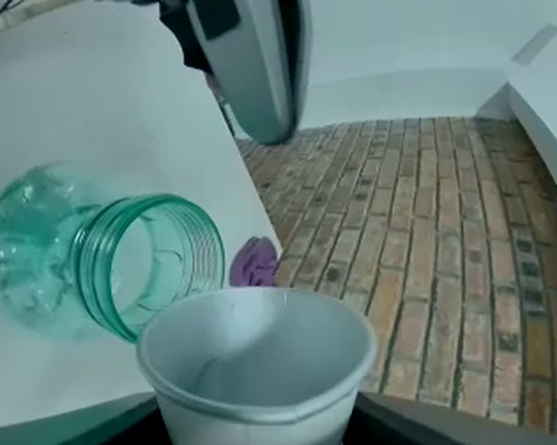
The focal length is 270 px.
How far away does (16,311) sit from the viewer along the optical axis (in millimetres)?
191

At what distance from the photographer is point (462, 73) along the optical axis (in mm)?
902

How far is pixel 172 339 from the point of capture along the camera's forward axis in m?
0.08

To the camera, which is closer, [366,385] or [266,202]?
[366,385]

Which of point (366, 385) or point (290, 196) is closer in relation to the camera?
point (366, 385)

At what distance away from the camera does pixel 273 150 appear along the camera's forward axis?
121.1 cm

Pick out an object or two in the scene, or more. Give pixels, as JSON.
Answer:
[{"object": "white paper cup", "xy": [253, 387]}]

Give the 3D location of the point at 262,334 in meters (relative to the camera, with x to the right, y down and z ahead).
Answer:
(-0.006, 0.043, 0.096)

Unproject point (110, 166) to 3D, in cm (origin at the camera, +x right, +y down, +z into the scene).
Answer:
(-20.8, -7.6, 30.0)

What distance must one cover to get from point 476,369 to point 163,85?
656 mm

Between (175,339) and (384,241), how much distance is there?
0.60 m

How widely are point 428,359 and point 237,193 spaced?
0.46m

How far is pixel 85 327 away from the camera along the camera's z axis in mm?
256

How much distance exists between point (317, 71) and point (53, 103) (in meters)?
1.18

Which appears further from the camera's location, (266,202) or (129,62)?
(266,202)

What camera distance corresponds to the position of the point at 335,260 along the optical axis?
23.82 inches

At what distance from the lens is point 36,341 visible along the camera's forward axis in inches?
8.02

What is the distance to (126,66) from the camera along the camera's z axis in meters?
0.31
